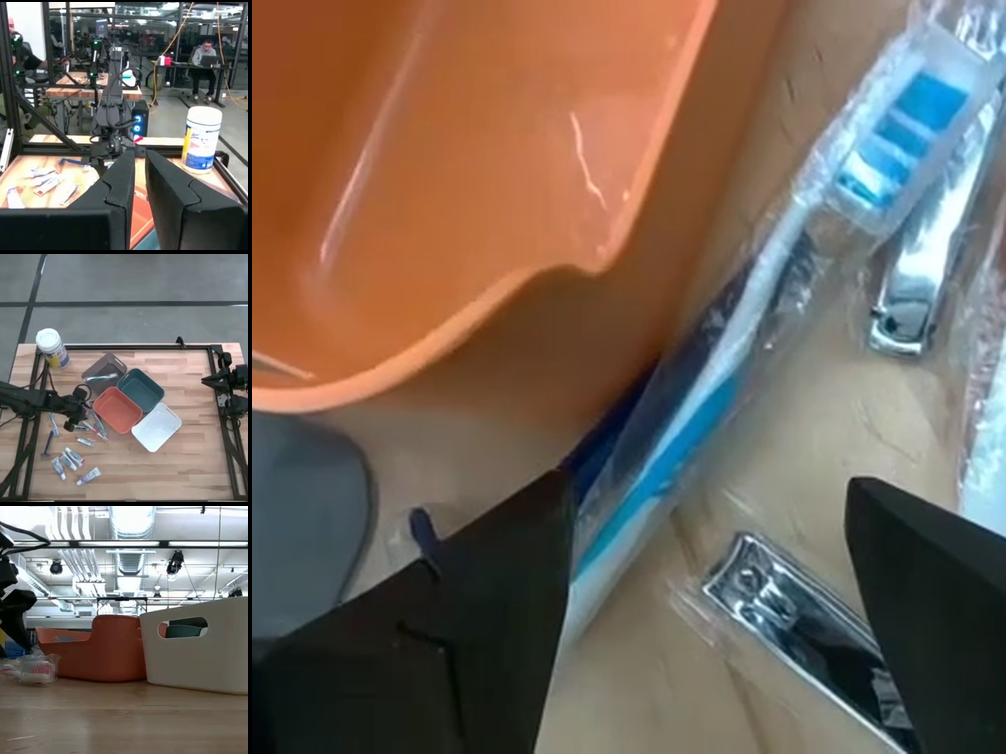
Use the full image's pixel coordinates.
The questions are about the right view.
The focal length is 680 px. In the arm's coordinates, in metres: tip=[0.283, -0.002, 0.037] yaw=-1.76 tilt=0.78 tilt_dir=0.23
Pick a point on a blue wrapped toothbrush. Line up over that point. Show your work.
Blue wrapped toothbrush: at (707, 388)
Going straight down, the gripper lands at: (761, 529)
Offset right in the image ≈ -0.008 m
Offset up in the image ≈ 0.029 m
Image right, in the arm's axes = (cos(yaw), sin(yaw)) = (cos(-1.76), sin(-1.76)) = (-0.188, -0.982)
Image up, in the arm's axes = (-sin(yaw), cos(yaw)) = (0.982, -0.188)
Move = offset right * image right + offset up * image up = -0.008 * (-0.188, -0.982) + 0.029 * (0.982, -0.188) = (0.030, 0.002) m
Goal = tip + move = (0.283, -0.002) + (0.030, 0.002) = (0.313, 0.000) m
Length of the move = sqrt(0.030^2 + 0.002^2) = 0.030 m
Lined up before the move (within 0.02 m)? 0.030 >= 0.02, so no
